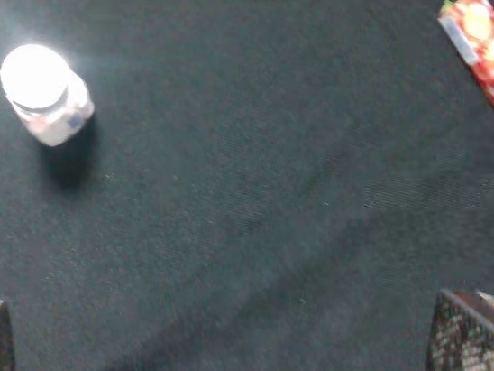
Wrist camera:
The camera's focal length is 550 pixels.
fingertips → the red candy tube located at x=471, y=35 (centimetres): 35.6
